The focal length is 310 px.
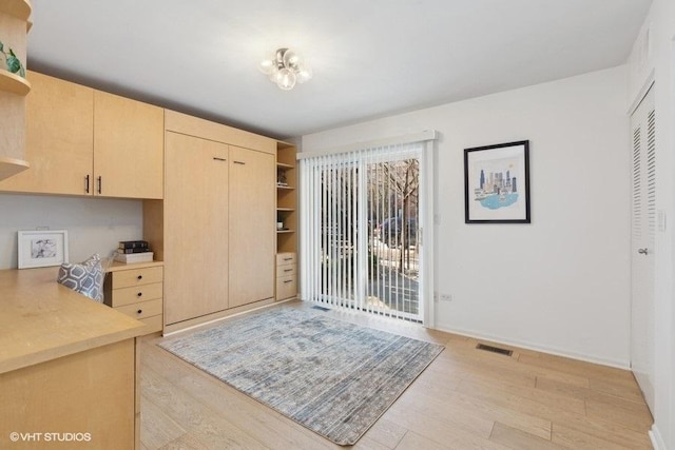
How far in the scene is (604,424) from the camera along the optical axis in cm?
178

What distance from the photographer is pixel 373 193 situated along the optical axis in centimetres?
381

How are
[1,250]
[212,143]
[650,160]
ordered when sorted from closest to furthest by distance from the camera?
[650,160] → [1,250] → [212,143]

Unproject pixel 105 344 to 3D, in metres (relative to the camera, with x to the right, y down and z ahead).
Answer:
(-0.75, 0.39, 1.01)

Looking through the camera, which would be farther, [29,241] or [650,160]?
[29,241]

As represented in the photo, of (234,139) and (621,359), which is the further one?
(234,139)

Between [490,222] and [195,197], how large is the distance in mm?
3075

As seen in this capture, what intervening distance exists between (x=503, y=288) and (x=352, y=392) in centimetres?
178

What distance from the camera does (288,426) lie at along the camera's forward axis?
1.79m

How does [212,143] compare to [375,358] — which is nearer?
[375,358]

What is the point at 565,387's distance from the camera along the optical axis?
2176mm

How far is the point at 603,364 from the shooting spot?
2.50 m

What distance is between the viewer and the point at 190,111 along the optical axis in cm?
356

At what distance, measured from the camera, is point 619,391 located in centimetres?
211

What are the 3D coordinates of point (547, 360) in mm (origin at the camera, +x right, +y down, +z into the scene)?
(1747, 1130, 2588)

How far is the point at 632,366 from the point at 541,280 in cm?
82

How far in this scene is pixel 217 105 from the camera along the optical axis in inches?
133

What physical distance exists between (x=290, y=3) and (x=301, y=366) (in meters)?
2.49

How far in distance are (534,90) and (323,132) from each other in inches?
97.8

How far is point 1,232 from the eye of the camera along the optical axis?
8.73 ft

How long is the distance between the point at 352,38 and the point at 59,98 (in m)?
2.38

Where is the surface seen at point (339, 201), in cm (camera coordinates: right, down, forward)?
(2, -31, 411)

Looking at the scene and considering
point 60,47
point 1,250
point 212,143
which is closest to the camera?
point 60,47
